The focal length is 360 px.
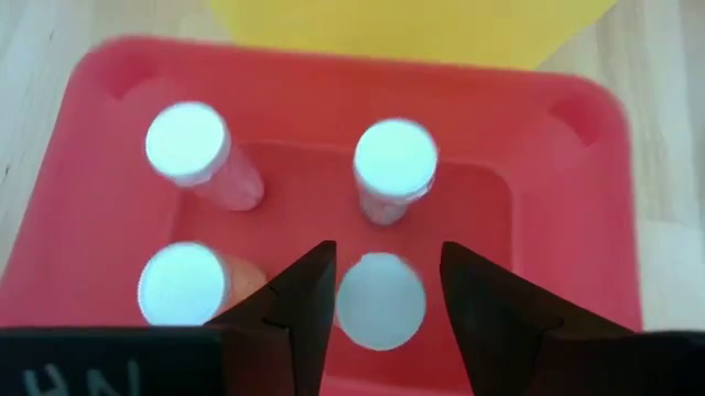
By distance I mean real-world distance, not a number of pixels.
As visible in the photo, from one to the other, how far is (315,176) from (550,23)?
122mm

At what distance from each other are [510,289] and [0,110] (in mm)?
265

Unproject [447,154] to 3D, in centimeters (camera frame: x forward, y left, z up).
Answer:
(17.8, -4.6, 2.4)

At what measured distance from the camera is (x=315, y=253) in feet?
0.315

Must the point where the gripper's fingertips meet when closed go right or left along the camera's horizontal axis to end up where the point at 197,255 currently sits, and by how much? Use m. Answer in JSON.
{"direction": "left", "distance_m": 0.058}

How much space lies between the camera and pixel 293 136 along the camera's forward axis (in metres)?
0.182

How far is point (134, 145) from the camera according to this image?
0.471ft

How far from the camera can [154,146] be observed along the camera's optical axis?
118 millimetres

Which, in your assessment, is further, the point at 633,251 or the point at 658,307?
the point at 658,307

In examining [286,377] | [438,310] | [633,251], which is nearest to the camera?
[286,377]

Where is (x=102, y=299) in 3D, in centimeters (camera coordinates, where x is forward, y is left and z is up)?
(13.1, 9.4, -3.6)

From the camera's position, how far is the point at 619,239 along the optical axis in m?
0.108

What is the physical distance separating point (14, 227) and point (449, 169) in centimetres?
22.1

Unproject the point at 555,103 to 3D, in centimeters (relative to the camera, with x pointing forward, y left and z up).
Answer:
(12.7, -7.2, 3.5)

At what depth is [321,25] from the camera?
6.58 inches

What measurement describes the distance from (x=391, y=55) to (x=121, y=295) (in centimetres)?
16.7

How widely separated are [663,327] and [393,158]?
15.5cm

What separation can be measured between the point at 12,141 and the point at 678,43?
0.370m

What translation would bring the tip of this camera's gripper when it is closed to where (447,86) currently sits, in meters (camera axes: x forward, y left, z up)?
(0.018, -0.023, 0.061)

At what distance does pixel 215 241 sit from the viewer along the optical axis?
0.569 ft

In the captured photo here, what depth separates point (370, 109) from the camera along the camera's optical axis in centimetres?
14.9

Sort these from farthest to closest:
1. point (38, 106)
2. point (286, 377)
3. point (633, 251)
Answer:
point (38, 106) > point (633, 251) > point (286, 377)

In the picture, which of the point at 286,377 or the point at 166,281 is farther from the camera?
the point at 166,281

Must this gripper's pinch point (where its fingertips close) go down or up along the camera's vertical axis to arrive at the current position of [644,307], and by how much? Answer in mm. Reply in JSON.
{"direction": "down", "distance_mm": 30}

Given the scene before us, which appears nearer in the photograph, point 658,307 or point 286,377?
point 286,377

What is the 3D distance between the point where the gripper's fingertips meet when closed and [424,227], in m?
0.069

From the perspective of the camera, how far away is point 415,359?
0.522ft
